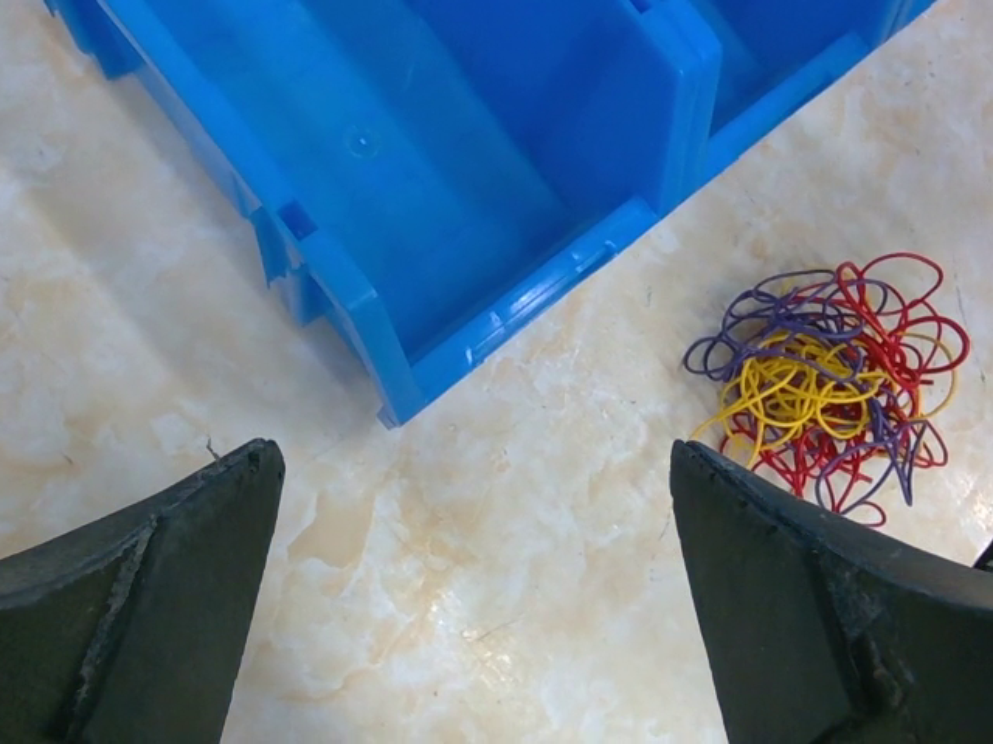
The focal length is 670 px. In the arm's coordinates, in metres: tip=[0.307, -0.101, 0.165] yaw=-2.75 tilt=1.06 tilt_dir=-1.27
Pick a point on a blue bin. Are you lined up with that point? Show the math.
Blue bin: at (450, 143)
Where the gripper would land if it went straight down: (416, 477)
Gap right in the image ~ 0.013 m
Gap up in the image ~ 0.158 m
Image right, in the arm's axes = (cos(yaw), sin(yaw)) = (cos(-2.75), sin(-2.75)) = (-0.924, -0.382)
Image up, in the arm's axes = (-sin(yaw), cos(yaw)) = (0.382, -0.924)
Move = gap right * image right + gap up * image up = 0.013 * (-0.924, -0.382) + 0.158 * (0.382, -0.924) = (0.048, -0.151) m
Target = tip + move = (0.307, -0.101) + (0.048, -0.151) = (0.355, -0.252) m
Length of the move = sqrt(0.048**2 + (-0.151)**2) = 0.158 m
Lined up (within 0.02 m)? 0.158 >= 0.02, so no
